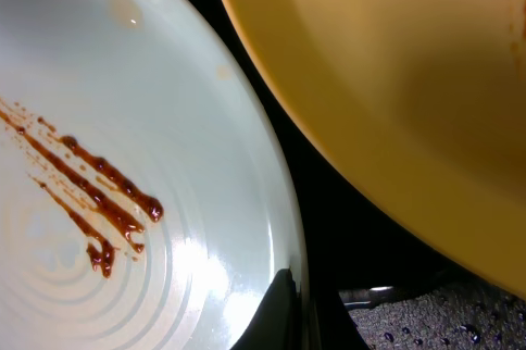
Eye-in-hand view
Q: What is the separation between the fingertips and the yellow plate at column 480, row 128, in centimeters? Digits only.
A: 6.2
